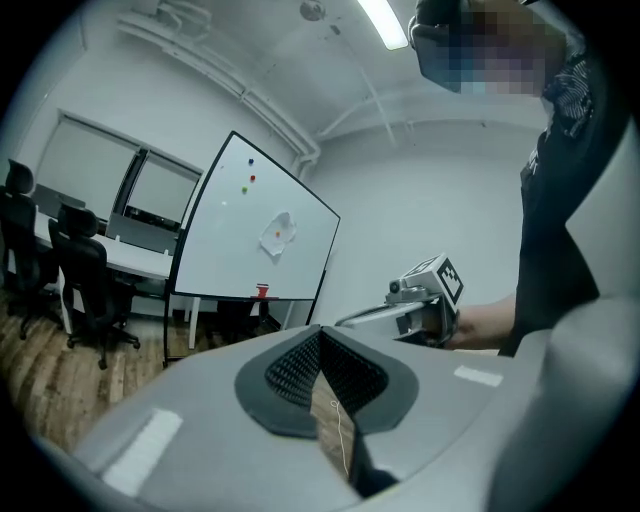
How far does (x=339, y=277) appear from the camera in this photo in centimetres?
186.2

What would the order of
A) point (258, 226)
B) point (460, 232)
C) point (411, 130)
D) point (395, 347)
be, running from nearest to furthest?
1. point (395, 347)
2. point (258, 226)
3. point (460, 232)
4. point (411, 130)

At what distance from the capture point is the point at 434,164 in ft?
4.729

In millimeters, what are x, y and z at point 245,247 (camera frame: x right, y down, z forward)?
(-442, -35, 832)

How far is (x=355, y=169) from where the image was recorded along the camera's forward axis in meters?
2.062

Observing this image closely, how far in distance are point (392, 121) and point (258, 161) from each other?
200.6 cm

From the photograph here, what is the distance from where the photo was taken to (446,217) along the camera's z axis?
1.304 metres

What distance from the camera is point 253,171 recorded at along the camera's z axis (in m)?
0.765

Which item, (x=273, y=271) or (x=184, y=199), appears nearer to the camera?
(x=273, y=271)

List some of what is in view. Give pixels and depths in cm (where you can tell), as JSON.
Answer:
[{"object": "white tabletop", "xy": [141, 260]}, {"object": "paper sheet", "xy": [277, 232], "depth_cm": 98.6}, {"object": "wooden floor", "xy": [60, 370]}]

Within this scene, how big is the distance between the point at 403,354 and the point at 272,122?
255.2cm

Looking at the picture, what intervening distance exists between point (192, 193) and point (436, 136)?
3305mm

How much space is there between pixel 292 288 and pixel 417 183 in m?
1.831

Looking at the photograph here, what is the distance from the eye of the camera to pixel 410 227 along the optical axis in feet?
4.952

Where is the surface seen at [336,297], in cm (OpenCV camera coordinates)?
(19.6, 55.0, 182.8)

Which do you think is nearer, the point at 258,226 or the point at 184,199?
the point at 258,226

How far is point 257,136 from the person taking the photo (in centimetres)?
177.3

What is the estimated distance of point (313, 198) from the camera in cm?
118.8
